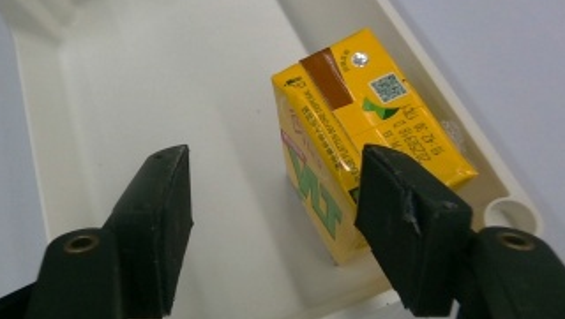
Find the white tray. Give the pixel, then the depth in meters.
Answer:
(41, 67), 0.259 meters

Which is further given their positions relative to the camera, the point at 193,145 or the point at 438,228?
the point at 193,145

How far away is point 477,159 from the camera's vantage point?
5.97 inches

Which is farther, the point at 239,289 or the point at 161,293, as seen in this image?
the point at 239,289

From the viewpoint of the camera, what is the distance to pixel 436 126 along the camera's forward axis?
0.122 m

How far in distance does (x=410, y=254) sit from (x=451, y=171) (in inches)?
1.93

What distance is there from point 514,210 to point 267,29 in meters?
0.196

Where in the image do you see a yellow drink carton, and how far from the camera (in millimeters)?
(357,129), 122 millimeters

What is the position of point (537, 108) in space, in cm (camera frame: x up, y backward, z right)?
(3.1, -24.1, 15.2)

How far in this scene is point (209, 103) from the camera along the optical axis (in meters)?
0.255

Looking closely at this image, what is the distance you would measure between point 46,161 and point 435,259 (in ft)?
0.742

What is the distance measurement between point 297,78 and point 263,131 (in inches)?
4.53

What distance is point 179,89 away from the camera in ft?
0.857

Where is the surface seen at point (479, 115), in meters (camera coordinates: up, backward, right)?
(0.027, -0.242, 0.119)

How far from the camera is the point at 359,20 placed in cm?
20.0

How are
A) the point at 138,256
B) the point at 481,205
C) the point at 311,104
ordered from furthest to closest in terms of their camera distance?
the point at 481,205
the point at 311,104
the point at 138,256

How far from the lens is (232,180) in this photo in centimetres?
23.4

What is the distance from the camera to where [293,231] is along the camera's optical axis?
0.716 feet

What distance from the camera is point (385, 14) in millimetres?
175
